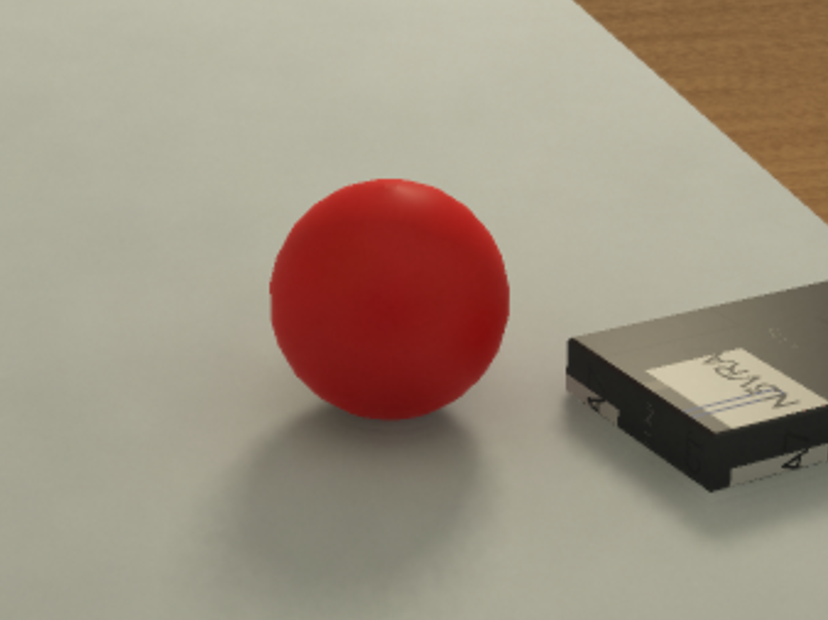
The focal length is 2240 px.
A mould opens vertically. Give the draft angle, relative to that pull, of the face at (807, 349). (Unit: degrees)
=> 90
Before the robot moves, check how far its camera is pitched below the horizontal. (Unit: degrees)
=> 23
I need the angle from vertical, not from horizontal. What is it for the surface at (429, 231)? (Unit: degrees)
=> 54
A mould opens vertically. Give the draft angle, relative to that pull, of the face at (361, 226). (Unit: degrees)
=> 57
